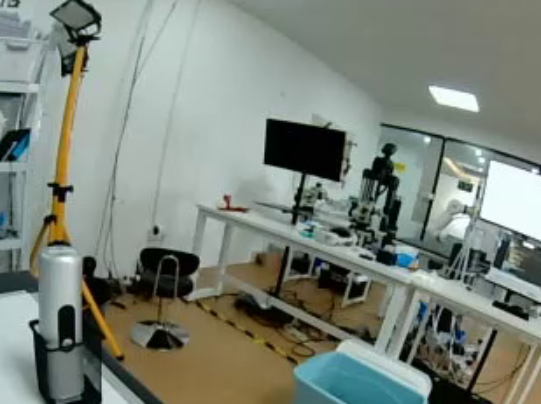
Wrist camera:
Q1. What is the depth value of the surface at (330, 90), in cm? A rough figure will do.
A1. 470 cm

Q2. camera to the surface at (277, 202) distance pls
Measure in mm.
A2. 4252 mm

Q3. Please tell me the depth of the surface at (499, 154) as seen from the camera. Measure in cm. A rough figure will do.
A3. 482 cm

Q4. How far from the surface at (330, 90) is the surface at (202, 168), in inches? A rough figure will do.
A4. 90 in

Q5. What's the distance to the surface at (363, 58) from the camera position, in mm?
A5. 4100 mm

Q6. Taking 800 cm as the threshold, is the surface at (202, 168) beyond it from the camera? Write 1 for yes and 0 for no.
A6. 0

